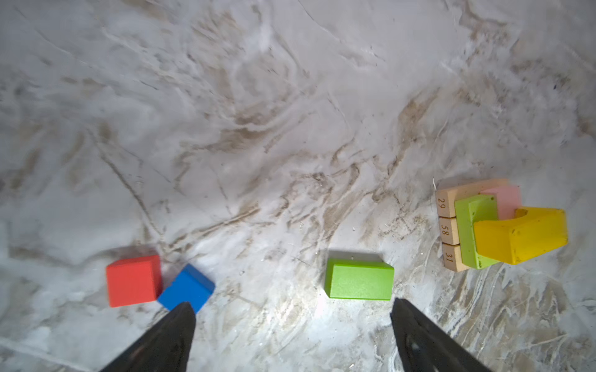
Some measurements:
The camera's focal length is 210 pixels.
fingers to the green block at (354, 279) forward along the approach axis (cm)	7.4
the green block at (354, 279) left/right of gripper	right
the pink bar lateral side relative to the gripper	right
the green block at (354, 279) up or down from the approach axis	down
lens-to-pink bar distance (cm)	19.6
